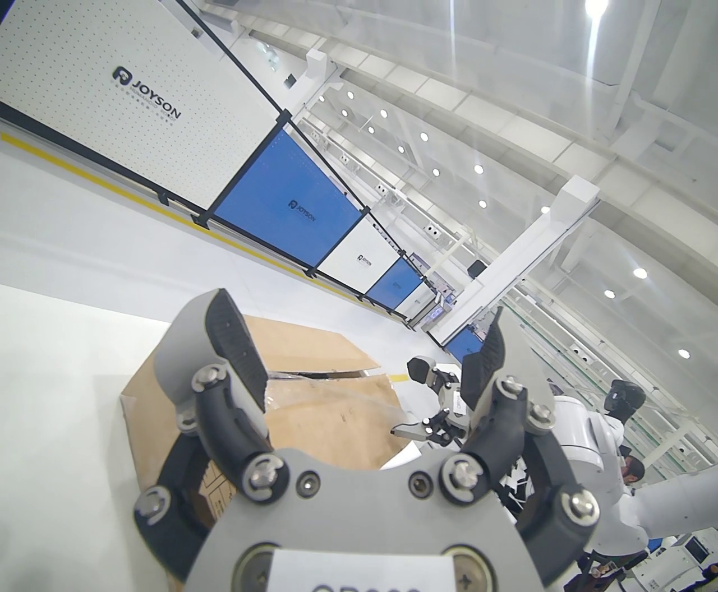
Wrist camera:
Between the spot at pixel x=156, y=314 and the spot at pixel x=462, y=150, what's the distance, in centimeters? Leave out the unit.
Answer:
682
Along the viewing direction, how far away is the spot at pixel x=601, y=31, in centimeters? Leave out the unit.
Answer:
299
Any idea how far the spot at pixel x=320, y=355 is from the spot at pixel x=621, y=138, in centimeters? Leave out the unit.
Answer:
609
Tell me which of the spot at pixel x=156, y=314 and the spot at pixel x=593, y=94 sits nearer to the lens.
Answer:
spot at pixel x=156, y=314
